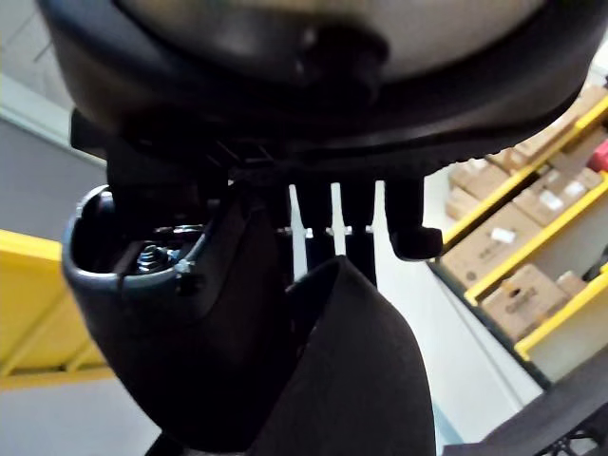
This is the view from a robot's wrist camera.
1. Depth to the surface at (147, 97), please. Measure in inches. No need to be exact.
2 in
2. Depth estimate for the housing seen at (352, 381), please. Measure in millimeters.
68 mm
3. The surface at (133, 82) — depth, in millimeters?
47 mm
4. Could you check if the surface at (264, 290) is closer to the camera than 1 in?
no
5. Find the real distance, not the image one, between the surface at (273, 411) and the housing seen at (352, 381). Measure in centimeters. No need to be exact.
2 cm
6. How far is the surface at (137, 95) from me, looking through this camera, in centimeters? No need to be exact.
5 cm
